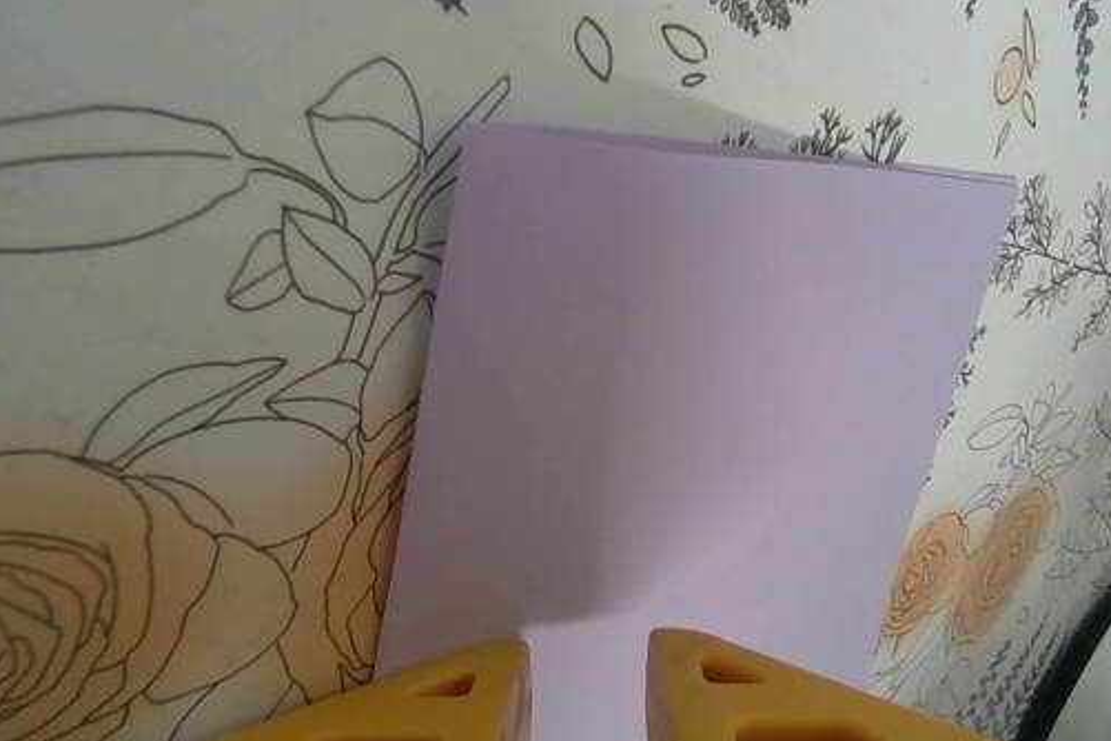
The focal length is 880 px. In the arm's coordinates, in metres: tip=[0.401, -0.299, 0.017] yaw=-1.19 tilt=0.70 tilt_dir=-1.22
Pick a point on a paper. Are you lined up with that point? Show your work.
Paper: at (712, 396)
Going straight down, the gripper lands at: (563, 655)
Offset right in the picture ≈ 0.020 m
Offset up in the picture ≈ 0.026 m
Picture right, in the arm's axes = (cos(yaw), sin(yaw)) = (cos(-1.19), sin(-1.19)) = (0.372, -0.928)
Picture up, in the arm's axes = (-sin(yaw), cos(yaw)) = (0.928, 0.372)
Move = offset right · picture right + offset up · picture up = 0.020 · (0.372, -0.928) + 0.026 · (0.928, 0.372) = (0.032, -0.009) m
Target = tip + move = (0.401, -0.299) + (0.032, -0.009) = (0.433, -0.308) m
Length of the move = √(0.032² + (-0.009)²) = 0.033 m
Lined up (within 0.02 m)? 0.033 ≥ 0.02, so no
